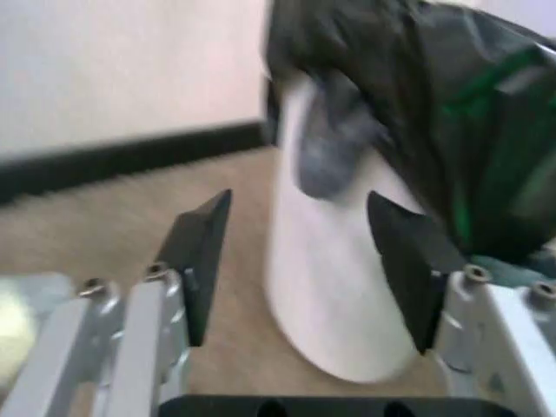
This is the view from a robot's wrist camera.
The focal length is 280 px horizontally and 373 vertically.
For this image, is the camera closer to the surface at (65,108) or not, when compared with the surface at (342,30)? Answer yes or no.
No
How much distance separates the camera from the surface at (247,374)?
About 305 mm
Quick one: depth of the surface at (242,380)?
About 300 mm
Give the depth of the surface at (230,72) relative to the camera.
About 509 mm
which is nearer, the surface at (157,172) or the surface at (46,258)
The surface at (46,258)
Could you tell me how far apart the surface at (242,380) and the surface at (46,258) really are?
About 270 mm
